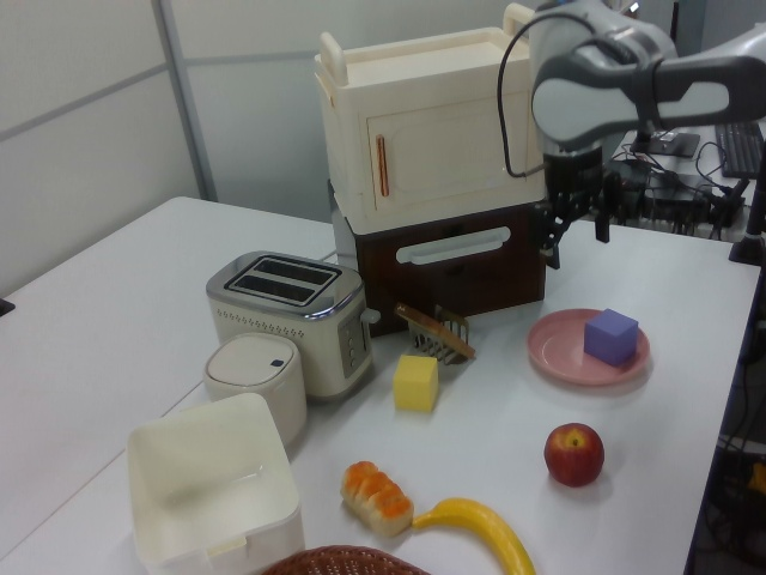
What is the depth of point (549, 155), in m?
0.95
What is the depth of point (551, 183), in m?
0.96
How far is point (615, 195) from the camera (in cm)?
101.1
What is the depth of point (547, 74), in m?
0.77
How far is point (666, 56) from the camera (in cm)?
79.2
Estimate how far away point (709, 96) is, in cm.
65.8
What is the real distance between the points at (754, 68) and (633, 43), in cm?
17.9
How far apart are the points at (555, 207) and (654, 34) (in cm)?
25.1
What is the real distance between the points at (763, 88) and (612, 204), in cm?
40.1
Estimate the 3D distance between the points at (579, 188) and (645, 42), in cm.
21.0
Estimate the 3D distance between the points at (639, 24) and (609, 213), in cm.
28.4
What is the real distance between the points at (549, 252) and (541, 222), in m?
0.06
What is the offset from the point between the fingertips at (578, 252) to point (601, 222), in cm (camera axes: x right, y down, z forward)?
3.1, -4.2, -0.4
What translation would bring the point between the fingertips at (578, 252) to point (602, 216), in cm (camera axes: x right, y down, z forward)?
3.1, -5.0, -1.0
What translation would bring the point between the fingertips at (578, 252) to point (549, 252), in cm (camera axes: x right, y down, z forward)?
-5.0, 0.2, -3.9
